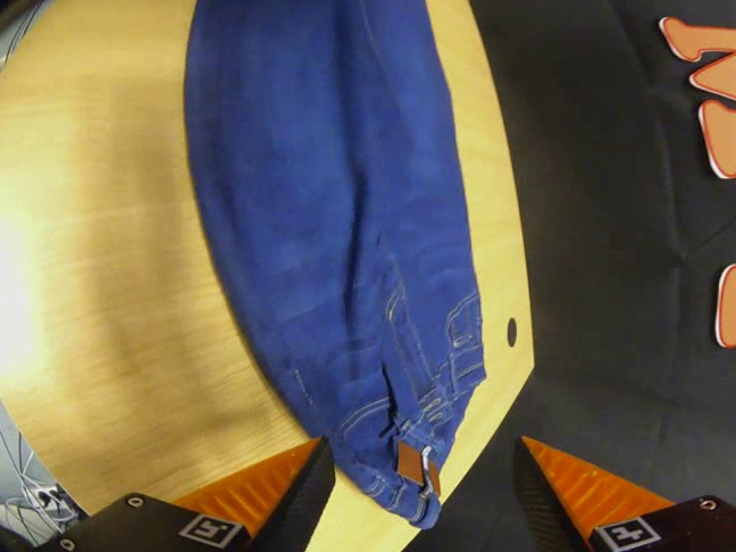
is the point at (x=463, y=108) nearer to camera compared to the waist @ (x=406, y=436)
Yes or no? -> no
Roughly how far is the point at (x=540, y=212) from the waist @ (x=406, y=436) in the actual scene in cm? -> 54.0
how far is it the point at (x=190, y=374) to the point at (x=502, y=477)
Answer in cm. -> 72.9
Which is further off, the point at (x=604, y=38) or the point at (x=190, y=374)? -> point at (x=604, y=38)
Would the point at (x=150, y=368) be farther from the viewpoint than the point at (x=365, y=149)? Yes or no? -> no
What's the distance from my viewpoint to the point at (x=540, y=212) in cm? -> 62.3
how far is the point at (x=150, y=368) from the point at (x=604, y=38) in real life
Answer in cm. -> 81.4
